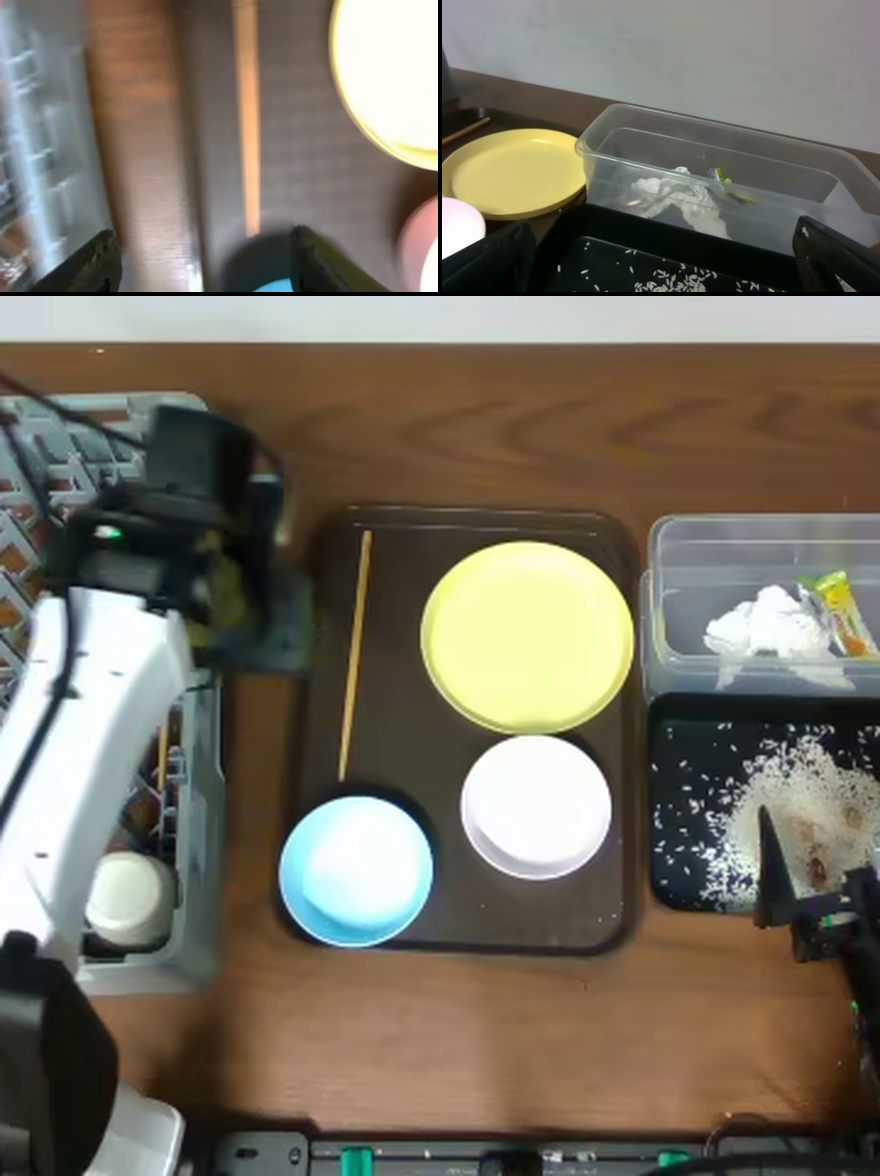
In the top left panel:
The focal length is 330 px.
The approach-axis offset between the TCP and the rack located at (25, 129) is 52 mm.
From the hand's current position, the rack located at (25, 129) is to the left.
